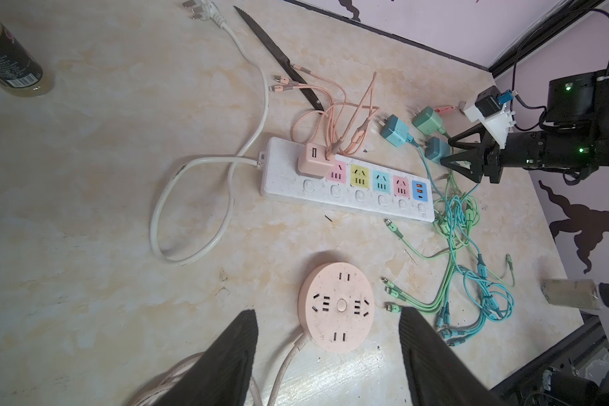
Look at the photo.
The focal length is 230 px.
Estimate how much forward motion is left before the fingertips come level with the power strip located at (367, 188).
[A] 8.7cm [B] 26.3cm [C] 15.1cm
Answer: [B]
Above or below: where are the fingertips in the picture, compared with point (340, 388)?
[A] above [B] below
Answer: [A]
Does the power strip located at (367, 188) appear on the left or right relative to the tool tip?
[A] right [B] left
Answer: [A]
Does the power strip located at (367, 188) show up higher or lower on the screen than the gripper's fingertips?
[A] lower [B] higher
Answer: [B]
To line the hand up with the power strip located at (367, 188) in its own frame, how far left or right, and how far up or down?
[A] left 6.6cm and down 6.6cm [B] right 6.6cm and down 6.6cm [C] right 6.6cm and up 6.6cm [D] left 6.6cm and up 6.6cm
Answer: [B]
